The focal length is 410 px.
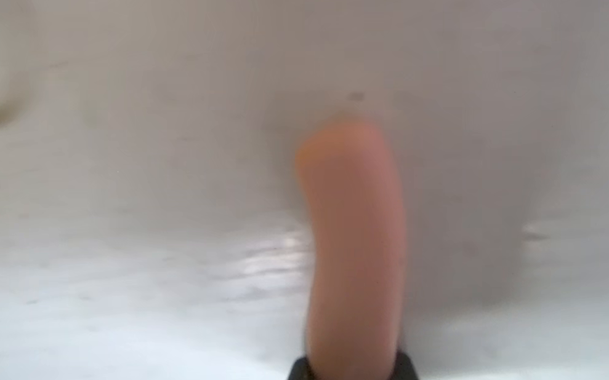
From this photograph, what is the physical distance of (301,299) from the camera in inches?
3.45

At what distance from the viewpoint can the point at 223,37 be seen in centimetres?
6.6

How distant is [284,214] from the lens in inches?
3.13

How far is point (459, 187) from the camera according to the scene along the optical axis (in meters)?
0.070

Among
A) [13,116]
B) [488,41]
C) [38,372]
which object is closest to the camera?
[488,41]

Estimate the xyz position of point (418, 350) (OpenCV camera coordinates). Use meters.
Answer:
(0.024, 0.031, 0.088)

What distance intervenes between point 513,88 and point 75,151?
0.078 m

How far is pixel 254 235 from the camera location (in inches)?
3.26

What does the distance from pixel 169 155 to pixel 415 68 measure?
0.046 meters

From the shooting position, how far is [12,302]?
10.3cm

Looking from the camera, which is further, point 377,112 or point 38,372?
point 38,372

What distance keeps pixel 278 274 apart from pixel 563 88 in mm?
60

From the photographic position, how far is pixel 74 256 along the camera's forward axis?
9.3 centimetres

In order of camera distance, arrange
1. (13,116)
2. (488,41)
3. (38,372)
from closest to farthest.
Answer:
(488,41)
(13,116)
(38,372)

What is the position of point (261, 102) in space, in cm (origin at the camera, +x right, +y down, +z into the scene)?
(-0.7, -1.4, 7.0)

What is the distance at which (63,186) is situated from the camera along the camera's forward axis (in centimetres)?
8.5

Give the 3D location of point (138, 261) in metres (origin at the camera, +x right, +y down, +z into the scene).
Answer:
(-0.034, 0.013, 0.091)

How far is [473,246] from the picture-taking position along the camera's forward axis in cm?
7.5

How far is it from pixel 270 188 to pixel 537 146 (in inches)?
1.82

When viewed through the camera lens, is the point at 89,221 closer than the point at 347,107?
No

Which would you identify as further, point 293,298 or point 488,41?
point 293,298

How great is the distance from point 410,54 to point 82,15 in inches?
2.10

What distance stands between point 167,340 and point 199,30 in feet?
0.216
